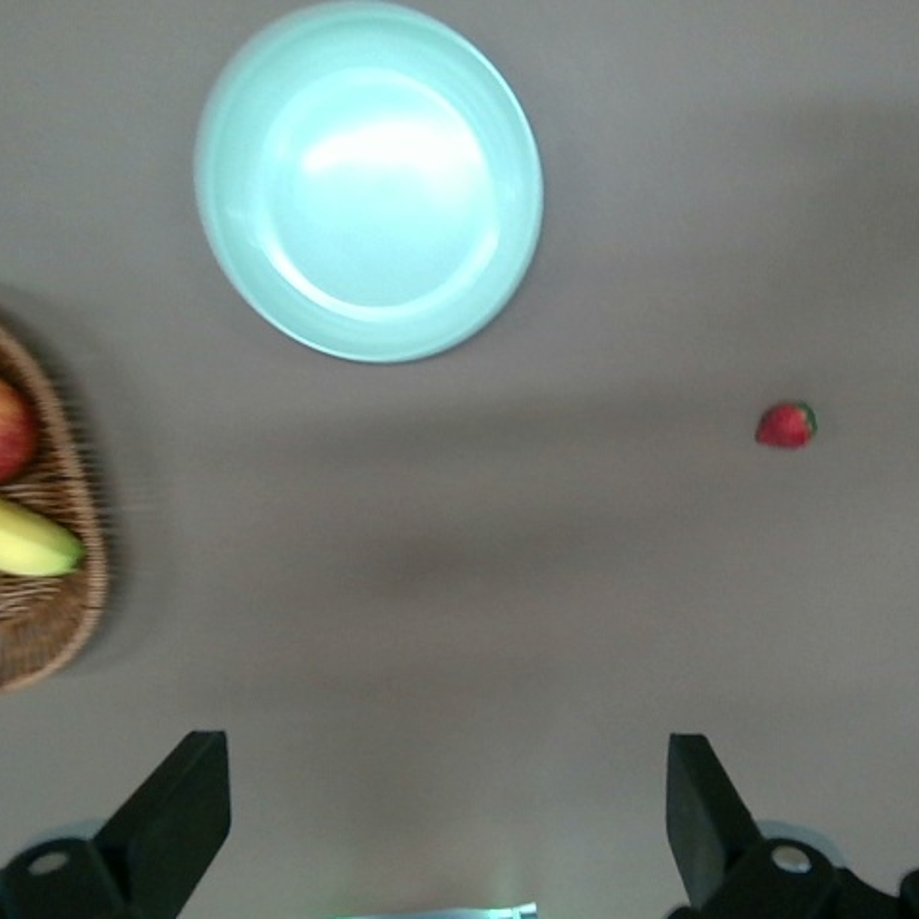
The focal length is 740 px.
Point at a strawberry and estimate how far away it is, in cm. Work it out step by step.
Pixel: (787, 425)
Edges: (759, 425), (816, 425)
Size in the image = 816 − 759 = 57 px
Physical size ≈ 3.6 cm
Depth = focal length × physical size / size in the image = 740 × 3.6 / 57 = 46.7 cm
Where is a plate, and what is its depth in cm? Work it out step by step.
Pixel: (370, 173)
Edges: (238, 52), (497, 310)
Size in the image = √((497 − 238)² + (310 − 52)²) = 366 px
Physical size ≈ 20.4 cm
Depth = focal length × physical size / size in the image = 740 × 20.4 / 366 = 41.2 cm
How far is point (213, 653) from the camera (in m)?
0.538
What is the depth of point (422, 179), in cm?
45.0
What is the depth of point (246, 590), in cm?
52.6
